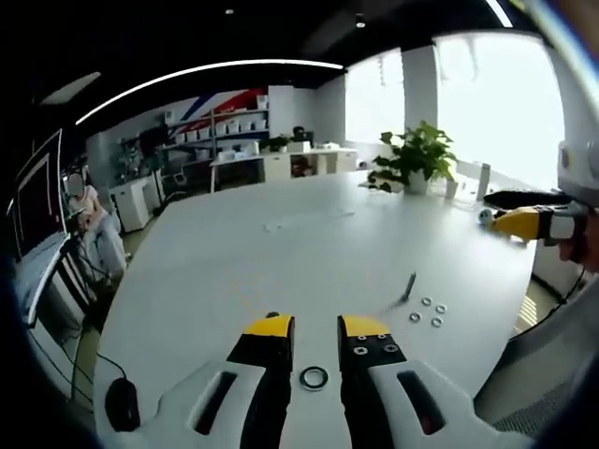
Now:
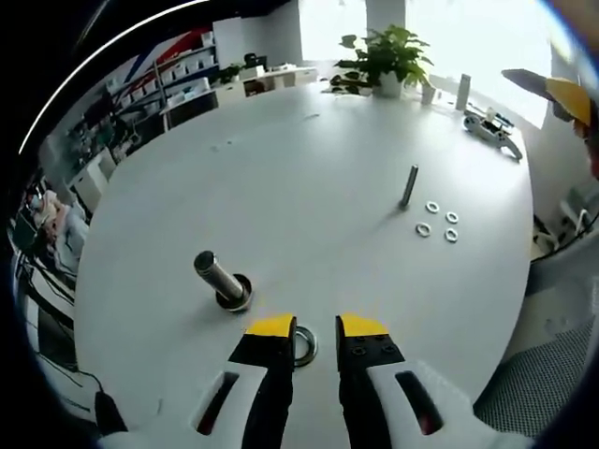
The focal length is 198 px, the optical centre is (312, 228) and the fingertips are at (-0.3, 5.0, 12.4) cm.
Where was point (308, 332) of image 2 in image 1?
[323, 370]
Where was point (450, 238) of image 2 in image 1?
[436, 324]
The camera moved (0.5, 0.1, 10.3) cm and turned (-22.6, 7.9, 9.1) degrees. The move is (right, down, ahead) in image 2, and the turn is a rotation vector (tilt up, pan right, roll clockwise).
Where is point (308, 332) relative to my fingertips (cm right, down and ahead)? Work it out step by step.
Match in image 1: (323, 370)
Lens distortion: too large to triangulate
Depth by eye ≈ 14.4 cm
Right of the camera ≈ -0.3 cm
Down from the camera ≈ 8.4 cm
From the fingertips = (right, down, depth) - fingertips = (-0.3, 8.4, 14.4) - (-0.3, 5.0, 12.4) = (0.0, 3.4, 2.0) cm
If I closed now, would that point be between the fingertips? no
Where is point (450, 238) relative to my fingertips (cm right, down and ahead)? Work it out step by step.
Match in image 1: (436, 324)
Lens distortion: too large to triangulate
Depth by eye ≈ 18.9 cm
Right of the camera ≈ 16.0 cm
Down from the camera ≈ 1.2 cm
From the fingertips = (right, down, depth) - fingertips = (16.0, 1.2, 18.9) - (-0.3, 5.0, 12.4) = (16.3, -3.8, 6.5) cm
If I closed now, would that point be between the fingertips? no
